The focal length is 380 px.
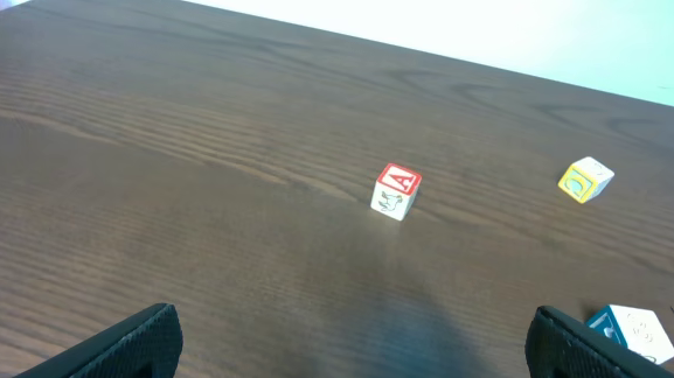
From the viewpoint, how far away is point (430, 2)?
553 millimetres

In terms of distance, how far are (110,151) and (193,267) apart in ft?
0.502

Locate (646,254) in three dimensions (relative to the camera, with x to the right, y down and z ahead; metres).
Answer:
(0.276, 0.059, 0.324)

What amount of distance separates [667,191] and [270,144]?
0.426 metres

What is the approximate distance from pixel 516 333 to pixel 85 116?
1.385ft

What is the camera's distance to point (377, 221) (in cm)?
31.7

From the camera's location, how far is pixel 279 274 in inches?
10.66

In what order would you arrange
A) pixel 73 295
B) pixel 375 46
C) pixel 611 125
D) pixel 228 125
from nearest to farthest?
1. pixel 73 295
2. pixel 228 125
3. pixel 611 125
4. pixel 375 46

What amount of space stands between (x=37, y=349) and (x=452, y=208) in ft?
1.012

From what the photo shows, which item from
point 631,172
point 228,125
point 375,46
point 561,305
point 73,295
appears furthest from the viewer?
point 375,46

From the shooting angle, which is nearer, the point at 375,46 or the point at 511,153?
the point at 511,153

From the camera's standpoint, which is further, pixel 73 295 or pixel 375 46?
pixel 375 46

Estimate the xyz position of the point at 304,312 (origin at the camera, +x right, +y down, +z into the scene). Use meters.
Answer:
(-0.021, 0.082, 0.252)

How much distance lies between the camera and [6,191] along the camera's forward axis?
0.297 m

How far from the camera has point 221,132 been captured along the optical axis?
1.242ft

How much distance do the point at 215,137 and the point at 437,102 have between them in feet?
0.883

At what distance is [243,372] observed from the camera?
0.221 m

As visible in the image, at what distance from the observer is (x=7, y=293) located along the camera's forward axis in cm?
24.0

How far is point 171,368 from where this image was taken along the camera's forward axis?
9.4 centimetres

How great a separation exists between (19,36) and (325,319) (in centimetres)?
51.0

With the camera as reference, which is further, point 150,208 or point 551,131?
point 551,131

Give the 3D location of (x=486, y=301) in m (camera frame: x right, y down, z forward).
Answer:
(0.110, 0.083, 0.273)

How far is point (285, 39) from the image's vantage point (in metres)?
0.550
